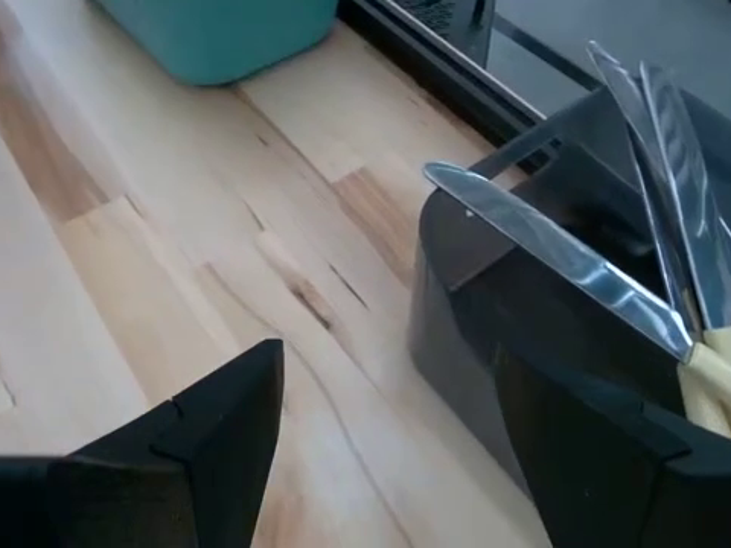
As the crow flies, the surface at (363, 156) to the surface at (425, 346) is 13 cm.
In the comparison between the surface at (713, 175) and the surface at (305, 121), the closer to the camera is the surface at (713, 175).
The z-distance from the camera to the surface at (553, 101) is 166 cm.
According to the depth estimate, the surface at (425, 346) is 20 cm from the camera.
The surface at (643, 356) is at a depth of 22 cm.
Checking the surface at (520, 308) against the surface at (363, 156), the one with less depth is the surface at (520, 308).
